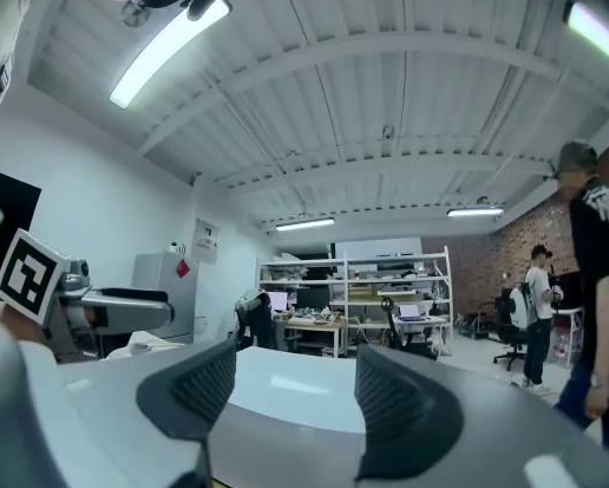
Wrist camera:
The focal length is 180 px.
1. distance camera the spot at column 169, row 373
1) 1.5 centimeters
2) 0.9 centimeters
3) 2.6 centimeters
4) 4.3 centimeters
4
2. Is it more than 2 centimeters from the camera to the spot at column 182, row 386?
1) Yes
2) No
1
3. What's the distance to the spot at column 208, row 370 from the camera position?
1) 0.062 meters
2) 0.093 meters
1
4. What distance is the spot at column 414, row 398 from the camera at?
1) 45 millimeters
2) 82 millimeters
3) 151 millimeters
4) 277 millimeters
1
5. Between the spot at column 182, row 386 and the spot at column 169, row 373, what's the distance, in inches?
0.3 inches
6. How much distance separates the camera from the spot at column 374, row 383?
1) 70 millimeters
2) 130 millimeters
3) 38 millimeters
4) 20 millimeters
1
